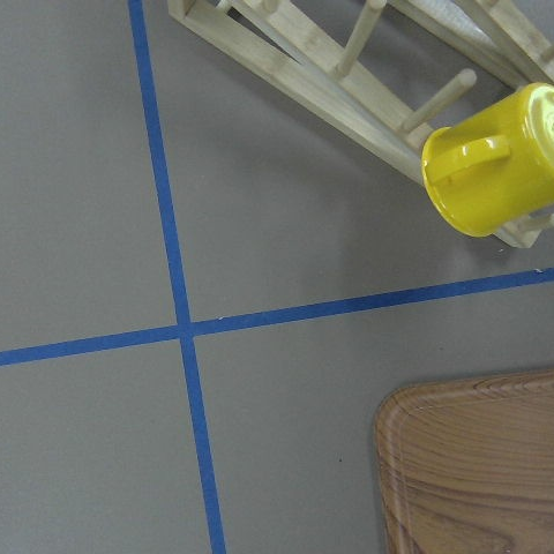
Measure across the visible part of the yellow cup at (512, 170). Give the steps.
Actual size ≈ 6.4 cm
Opposite edges: (483, 110), (532, 210)
Apparent size = √((532 - 483)² + (210 - 110)²) = 111 px
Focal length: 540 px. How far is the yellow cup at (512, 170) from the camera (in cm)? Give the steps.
Depth = focal length × actual size / apparent size = 540 × 6.4 / 111 = 31.1 cm
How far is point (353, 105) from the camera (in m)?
0.34
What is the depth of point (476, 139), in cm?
30.6
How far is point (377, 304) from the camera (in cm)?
39.2
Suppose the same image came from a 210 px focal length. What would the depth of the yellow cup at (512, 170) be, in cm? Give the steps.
Depth = focal length × actual size / apparent size = 210 × 6.4 / 111 = 12.1 cm
